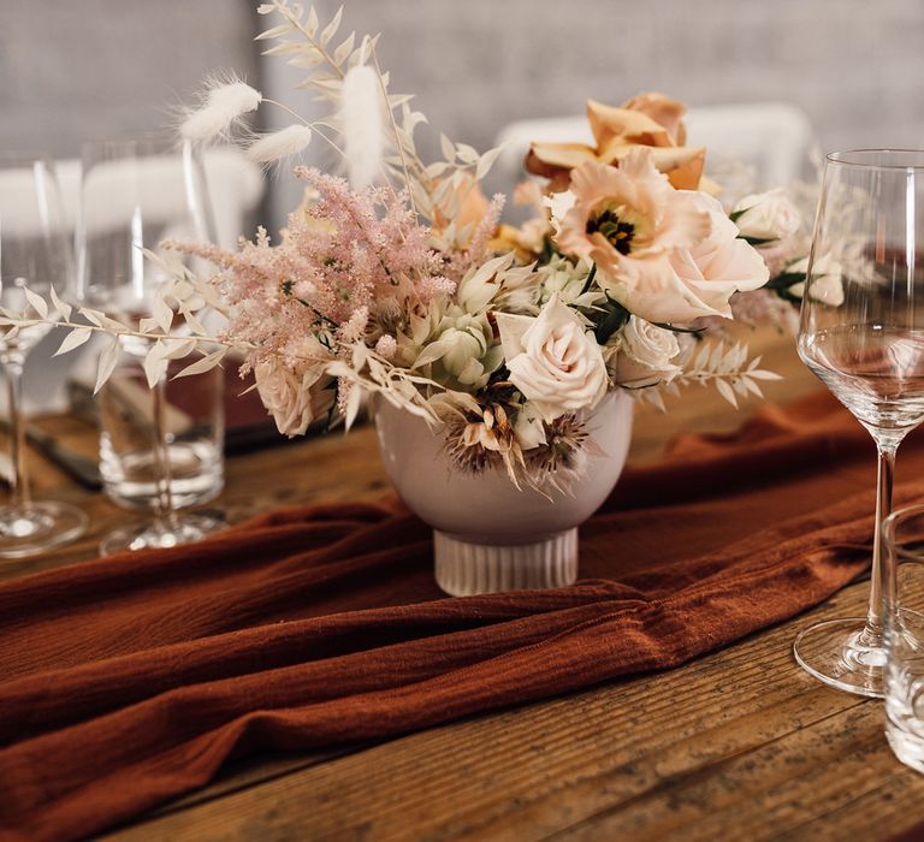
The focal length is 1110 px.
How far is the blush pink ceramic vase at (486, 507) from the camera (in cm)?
79.2
